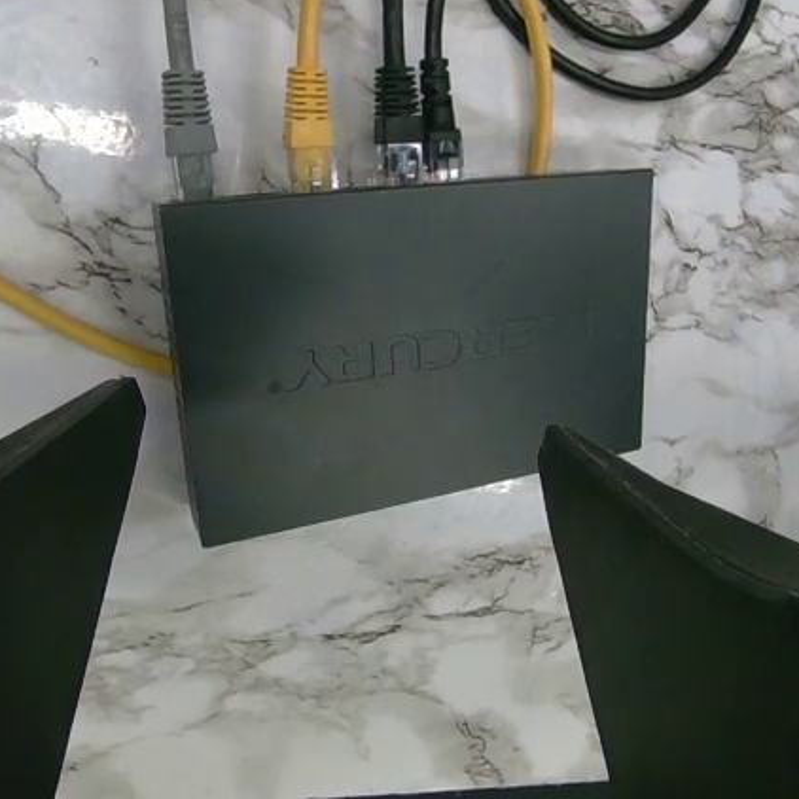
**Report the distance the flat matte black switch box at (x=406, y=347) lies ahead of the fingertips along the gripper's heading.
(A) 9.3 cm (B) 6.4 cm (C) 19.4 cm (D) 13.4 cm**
(B) 6.4 cm

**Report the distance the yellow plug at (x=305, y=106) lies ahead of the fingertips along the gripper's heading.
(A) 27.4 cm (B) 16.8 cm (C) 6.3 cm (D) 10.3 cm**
(D) 10.3 cm

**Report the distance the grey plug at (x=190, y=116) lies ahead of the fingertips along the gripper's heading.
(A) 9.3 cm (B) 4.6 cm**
(A) 9.3 cm

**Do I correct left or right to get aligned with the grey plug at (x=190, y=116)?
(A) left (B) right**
(A) left

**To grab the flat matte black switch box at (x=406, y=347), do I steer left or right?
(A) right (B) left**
(A) right

